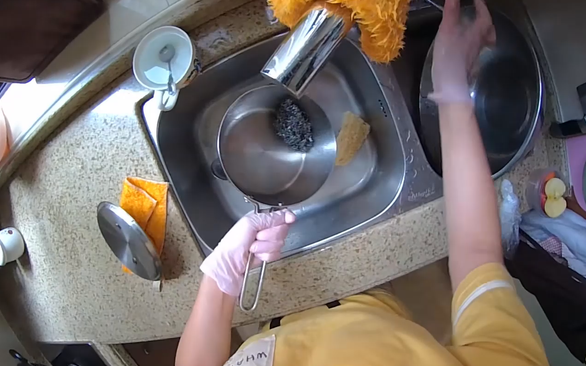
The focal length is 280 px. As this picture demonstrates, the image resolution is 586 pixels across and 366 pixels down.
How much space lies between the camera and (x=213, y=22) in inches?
16.52

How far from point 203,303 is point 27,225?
2.086 feet

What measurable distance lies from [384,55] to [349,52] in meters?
0.475

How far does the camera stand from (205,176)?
0.640m

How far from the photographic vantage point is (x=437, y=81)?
29.9cm

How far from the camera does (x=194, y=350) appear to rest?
32.9cm

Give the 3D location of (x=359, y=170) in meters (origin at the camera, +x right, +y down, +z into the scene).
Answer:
(0.156, -0.030, 0.647)

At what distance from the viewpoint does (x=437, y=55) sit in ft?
0.933

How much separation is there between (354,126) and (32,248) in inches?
36.55

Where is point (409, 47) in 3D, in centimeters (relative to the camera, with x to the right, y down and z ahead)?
(27.2, -30.8, 55.3)

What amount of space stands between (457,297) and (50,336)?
1183mm

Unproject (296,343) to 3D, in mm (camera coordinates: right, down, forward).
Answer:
(8, 194, 303)

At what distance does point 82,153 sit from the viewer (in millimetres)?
472

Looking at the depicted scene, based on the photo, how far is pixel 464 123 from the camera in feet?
0.923

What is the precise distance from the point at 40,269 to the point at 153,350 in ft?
1.550

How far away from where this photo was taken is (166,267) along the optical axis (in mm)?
504

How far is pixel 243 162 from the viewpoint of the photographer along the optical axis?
498mm

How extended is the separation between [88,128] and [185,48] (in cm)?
27.4
